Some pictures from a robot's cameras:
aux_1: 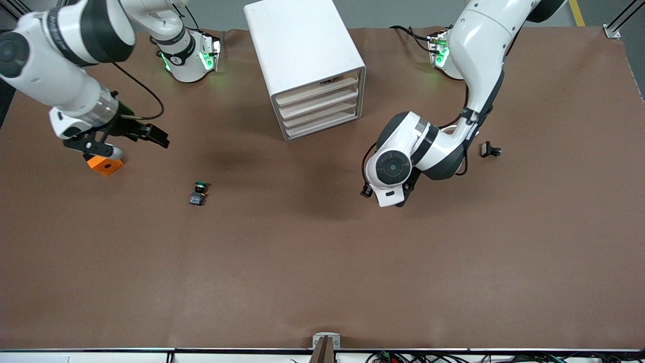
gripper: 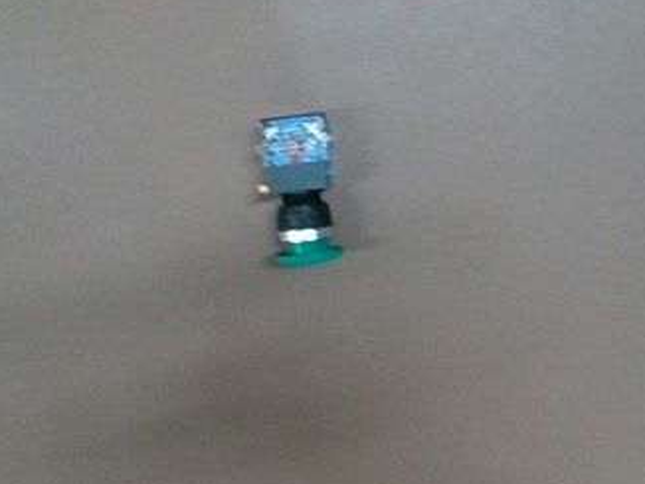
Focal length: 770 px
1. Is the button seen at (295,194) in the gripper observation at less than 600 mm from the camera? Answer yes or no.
Yes
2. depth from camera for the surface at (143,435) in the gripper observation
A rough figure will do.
About 454 mm
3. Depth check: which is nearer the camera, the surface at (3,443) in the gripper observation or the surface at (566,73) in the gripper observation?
The surface at (566,73) in the gripper observation
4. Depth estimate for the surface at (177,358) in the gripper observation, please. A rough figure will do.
About 444 mm
